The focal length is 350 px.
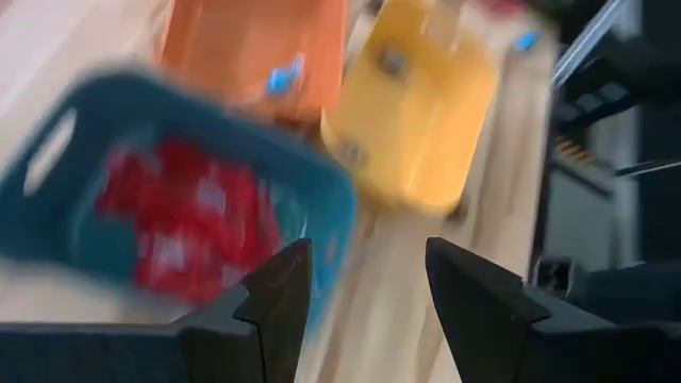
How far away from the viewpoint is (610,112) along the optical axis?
25.04 inches

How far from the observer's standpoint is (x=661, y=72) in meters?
0.594

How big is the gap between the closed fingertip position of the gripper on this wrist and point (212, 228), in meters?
0.205

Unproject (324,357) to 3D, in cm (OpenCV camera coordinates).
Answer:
(-1.7, 14.8, 30.9)

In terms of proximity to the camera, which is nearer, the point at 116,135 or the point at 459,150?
the point at 116,135

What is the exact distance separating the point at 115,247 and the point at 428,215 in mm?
296

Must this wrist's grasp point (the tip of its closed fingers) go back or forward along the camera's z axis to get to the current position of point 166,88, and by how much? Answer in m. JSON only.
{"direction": "forward", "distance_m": 0.122}

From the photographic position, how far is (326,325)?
31.6 centimetres

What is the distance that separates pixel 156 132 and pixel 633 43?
28.84 inches

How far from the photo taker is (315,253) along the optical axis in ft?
0.961

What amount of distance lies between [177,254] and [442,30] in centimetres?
33.8

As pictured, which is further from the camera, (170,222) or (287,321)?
(170,222)

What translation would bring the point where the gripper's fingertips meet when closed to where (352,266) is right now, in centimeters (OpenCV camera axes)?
(0.0, 5.2, 22.8)

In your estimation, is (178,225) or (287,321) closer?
(287,321)

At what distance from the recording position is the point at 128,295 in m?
0.263

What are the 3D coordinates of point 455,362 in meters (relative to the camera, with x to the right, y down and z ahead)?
(0.028, 0.042, 0.086)

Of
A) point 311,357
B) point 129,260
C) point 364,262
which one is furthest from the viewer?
point 364,262

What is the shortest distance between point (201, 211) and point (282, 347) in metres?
0.230

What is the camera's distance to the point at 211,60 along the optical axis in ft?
1.063

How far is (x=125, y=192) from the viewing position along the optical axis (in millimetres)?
262

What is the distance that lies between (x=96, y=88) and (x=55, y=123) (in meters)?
0.032

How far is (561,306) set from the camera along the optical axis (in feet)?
0.207

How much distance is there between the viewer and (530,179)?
1.500ft

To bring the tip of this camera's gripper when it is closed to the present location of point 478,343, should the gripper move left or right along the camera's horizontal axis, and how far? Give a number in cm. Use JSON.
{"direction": "right", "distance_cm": 2.0}

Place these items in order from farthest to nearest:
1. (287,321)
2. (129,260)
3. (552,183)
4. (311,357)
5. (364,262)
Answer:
(552,183), (364,262), (311,357), (129,260), (287,321)

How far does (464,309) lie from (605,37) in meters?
0.623

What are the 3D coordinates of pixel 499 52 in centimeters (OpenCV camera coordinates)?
(22.4, -20.2, 48.8)
